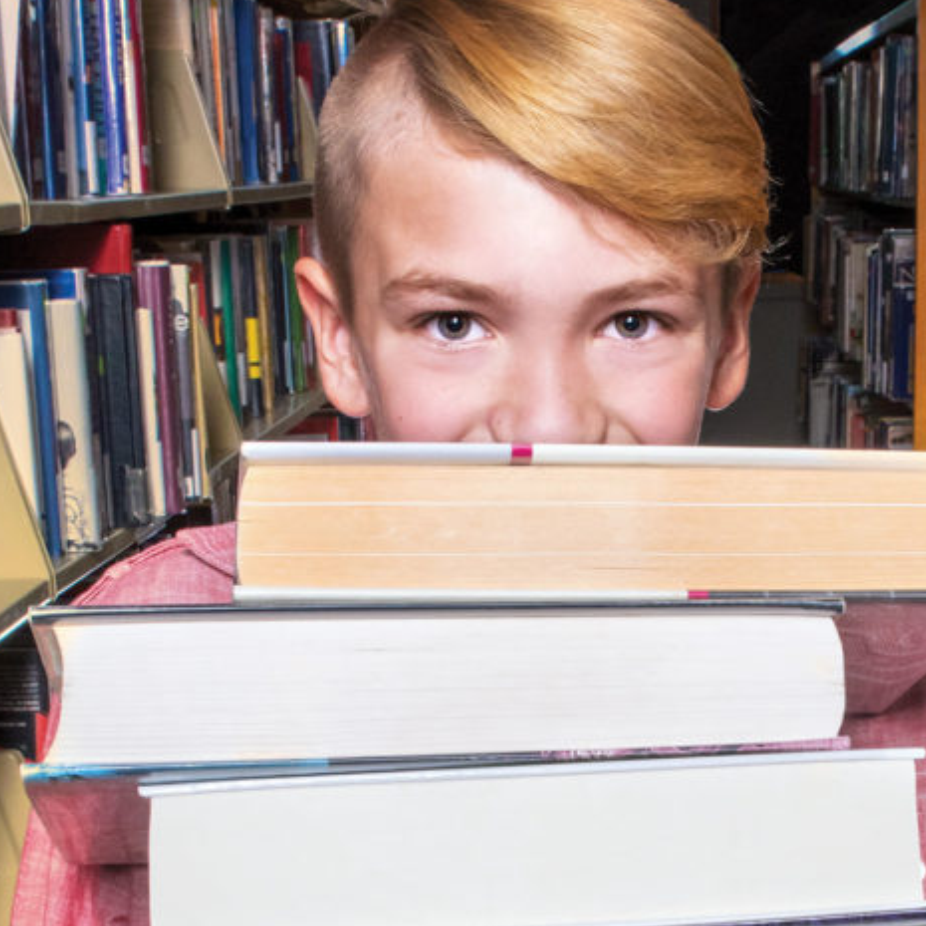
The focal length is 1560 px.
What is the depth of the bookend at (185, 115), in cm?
225.2
